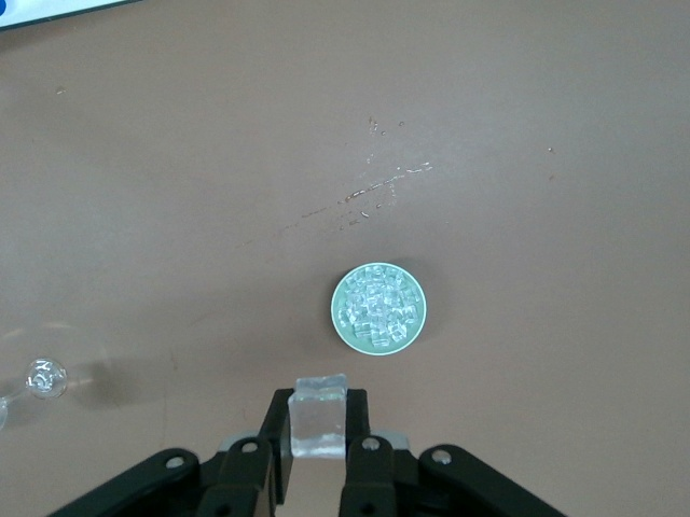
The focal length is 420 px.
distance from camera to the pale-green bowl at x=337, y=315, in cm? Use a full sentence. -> The camera's distance to the pale-green bowl at x=337, y=315 comes out to 60.0 cm.
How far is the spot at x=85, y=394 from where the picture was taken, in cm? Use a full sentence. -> The range from the camera to the spot at x=85, y=394 is 68.1 cm.
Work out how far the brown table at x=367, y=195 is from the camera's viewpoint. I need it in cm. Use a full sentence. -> In camera coordinates, the brown table at x=367, y=195 has a depth of 62.4 cm.
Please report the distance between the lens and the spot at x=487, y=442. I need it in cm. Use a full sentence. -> Measured from the camera, the spot at x=487, y=442 is 66.4 cm away.
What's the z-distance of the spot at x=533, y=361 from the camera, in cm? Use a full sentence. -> From the viewpoint of this photo, the spot at x=533, y=361 is 64.5 cm away.
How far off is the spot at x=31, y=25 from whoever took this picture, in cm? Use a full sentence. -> Judging by eye, the spot at x=31, y=25 is 61.3 cm from the camera.
